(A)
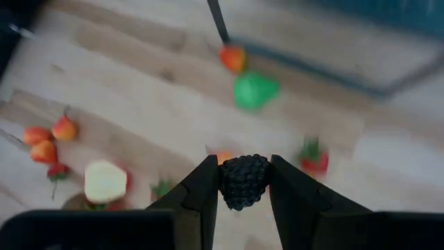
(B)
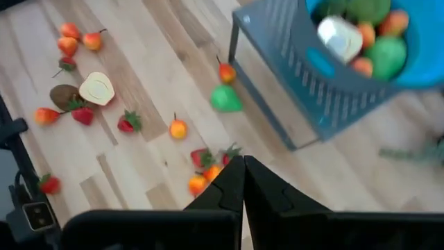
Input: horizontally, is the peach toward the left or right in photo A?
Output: left
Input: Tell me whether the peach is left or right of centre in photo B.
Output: right
